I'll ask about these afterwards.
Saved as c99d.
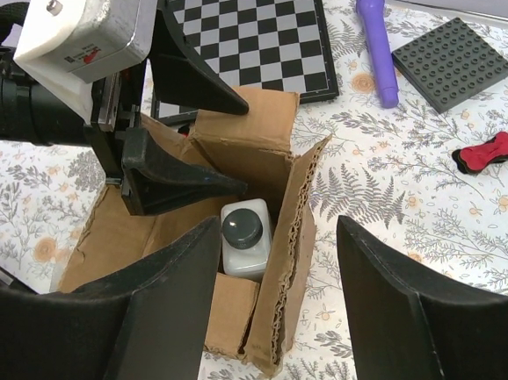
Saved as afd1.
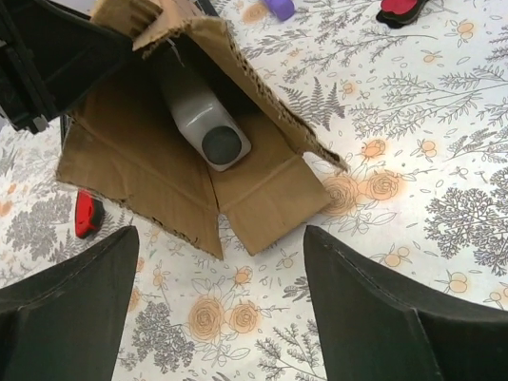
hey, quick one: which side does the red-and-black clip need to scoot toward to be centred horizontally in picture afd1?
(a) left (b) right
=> a
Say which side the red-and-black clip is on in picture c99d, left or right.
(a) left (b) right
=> b
